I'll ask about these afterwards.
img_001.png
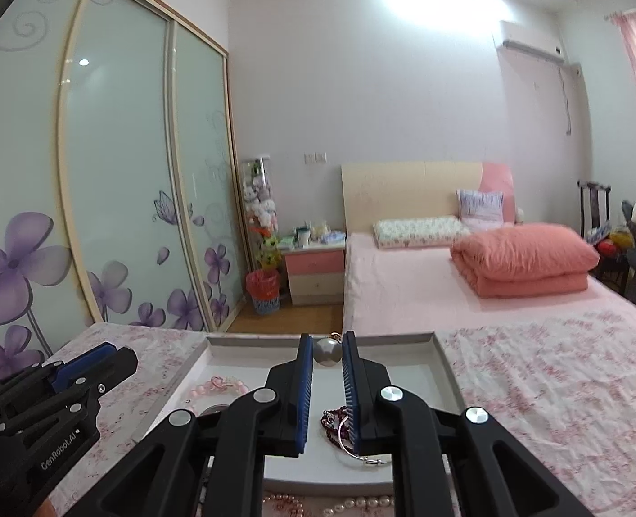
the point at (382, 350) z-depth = 34.0 cm
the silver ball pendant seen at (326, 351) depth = 11.5 cm
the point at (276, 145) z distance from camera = 214.0 cm
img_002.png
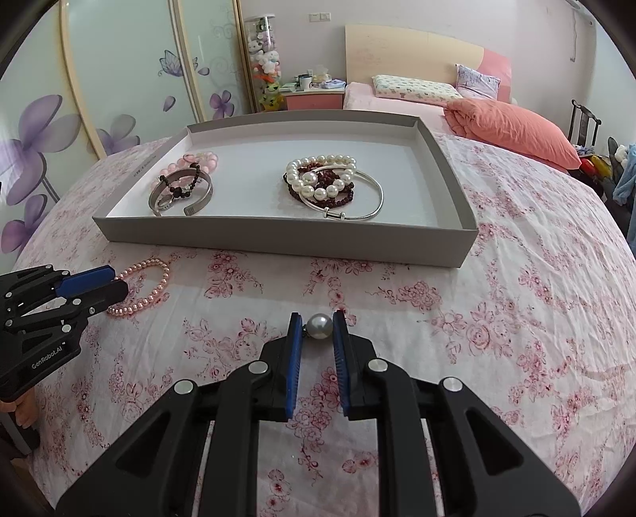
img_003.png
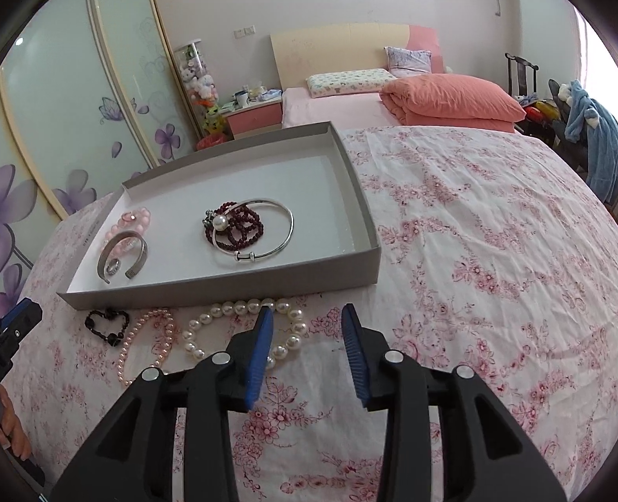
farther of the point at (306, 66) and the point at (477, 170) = the point at (306, 66)
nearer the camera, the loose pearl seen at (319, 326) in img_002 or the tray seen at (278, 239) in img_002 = the loose pearl
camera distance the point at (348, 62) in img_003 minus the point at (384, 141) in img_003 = 125.5 cm
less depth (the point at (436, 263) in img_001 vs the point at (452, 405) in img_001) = the point at (452, 405) in img_001
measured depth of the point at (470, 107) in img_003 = 75.2 cm
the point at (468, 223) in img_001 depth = 182.7 cm
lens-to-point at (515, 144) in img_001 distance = 184.3 cm
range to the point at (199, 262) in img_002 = 16.2 cm
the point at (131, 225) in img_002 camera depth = 15.7 cm
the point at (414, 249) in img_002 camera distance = 13.4 cm
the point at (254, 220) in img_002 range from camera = 13.4 cm
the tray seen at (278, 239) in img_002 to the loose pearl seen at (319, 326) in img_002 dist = 5.8 cm
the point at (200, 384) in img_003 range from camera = 5.7 cm
